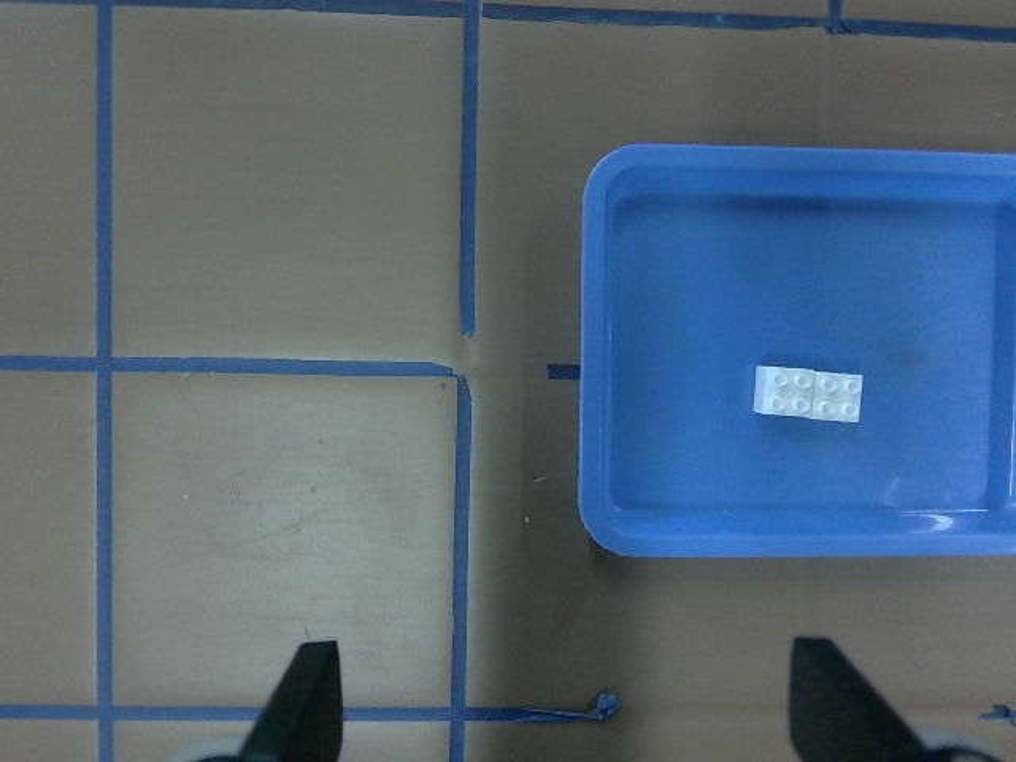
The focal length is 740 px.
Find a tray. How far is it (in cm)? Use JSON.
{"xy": [604, 318], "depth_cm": 46.6}
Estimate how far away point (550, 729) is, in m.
0.519
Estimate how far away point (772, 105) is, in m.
0.483
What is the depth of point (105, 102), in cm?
46.7
